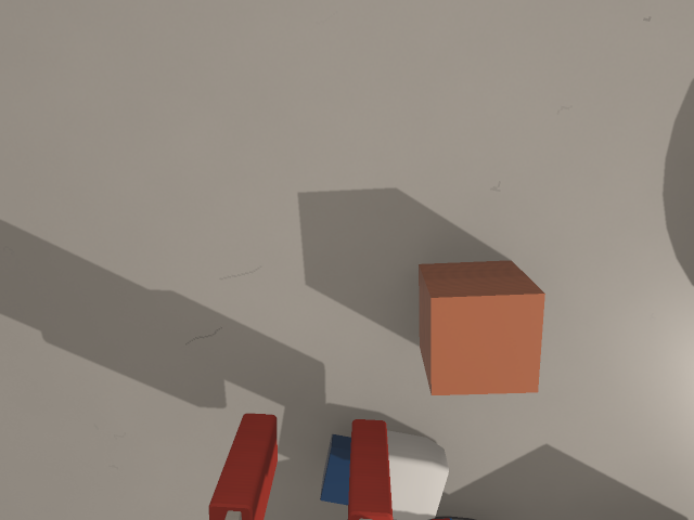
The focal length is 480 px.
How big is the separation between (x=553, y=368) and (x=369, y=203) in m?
0.078

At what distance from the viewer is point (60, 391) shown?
0.156 meters

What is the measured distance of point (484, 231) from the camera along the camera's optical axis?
13.6 cm

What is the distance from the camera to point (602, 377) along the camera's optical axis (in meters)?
0.148

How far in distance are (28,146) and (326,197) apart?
84 mm

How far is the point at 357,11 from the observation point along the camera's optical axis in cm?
12.0

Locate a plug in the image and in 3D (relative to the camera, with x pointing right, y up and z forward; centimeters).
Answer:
[408,470], at (1.9, -6.4, 14.4)

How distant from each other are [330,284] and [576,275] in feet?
0.236

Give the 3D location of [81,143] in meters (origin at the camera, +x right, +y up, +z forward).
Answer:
(-0.074, 0.032, 0.132)

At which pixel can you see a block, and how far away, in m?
[479, 327], 0.115 m

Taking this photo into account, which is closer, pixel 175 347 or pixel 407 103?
pixel 407 103

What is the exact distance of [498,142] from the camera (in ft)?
0.421

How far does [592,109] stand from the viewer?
125 mm

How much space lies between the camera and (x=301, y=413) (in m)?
0.155

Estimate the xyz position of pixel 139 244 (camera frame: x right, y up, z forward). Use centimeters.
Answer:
(-6.1, 0.5, 14.0)

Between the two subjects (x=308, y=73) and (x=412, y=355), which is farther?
(x=412, y=355)

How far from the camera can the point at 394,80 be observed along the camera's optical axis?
0.125 metres

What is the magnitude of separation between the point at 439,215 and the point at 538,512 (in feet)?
0.366
